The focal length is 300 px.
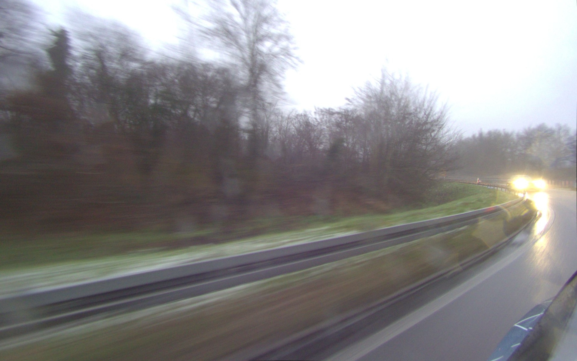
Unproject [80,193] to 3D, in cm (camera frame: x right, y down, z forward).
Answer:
(-611, 48, 894)

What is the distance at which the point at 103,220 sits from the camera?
8.81 m

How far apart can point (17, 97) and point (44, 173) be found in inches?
137

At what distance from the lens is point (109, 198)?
9620mm

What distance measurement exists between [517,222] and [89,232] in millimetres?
13075

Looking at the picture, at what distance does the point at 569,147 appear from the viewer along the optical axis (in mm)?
72347

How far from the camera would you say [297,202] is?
14.4 m

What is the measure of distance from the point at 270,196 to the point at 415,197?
1587cm

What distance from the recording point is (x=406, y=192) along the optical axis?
22110 mm

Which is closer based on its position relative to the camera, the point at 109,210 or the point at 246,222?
the point at 109,210

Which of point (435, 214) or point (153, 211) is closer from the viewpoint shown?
point (435, 214)

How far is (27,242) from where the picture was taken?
24.7 feet

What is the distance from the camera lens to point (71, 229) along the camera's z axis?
8165 millimetres

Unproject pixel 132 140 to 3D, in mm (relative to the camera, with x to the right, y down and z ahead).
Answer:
(-7625, -1771, 14980)

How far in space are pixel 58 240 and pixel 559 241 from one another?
1252cm

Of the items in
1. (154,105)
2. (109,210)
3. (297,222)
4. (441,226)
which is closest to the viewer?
(441,226)

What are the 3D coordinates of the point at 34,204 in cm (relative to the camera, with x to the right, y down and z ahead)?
(-662, 70, 790)

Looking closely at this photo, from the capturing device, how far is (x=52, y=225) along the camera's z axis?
8.10m

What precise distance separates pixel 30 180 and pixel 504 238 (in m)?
12.3

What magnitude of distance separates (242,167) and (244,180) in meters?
0.57

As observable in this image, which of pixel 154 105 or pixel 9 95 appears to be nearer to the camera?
pixel 9 95

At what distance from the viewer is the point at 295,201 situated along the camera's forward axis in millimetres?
14186

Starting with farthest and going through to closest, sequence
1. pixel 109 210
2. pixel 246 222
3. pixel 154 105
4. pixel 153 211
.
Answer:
pixel 154 105, pixel 246 222, pixel 153 211, pixel 109 210
